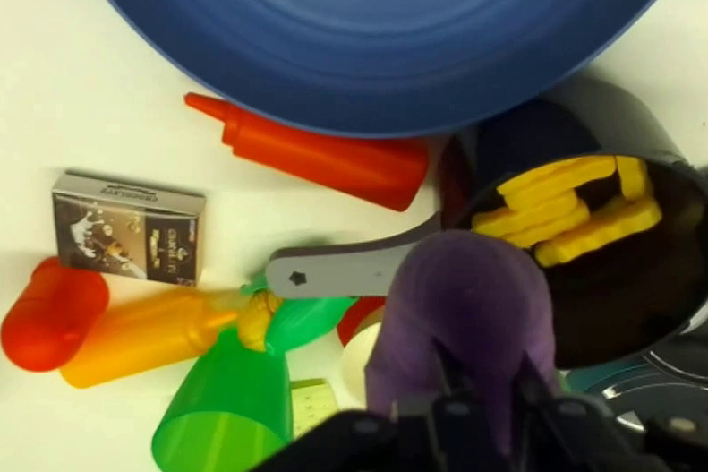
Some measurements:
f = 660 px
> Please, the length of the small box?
7.5 centimetres
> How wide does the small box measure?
5.2 centimetres
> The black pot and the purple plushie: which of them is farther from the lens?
the black pot
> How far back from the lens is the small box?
33.9 centimetres
